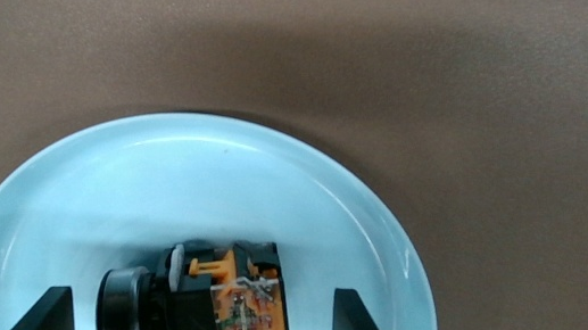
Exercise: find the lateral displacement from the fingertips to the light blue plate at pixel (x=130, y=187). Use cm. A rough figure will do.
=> left: 3 cm
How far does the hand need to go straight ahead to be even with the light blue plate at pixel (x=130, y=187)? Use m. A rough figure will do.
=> about 0.01 m
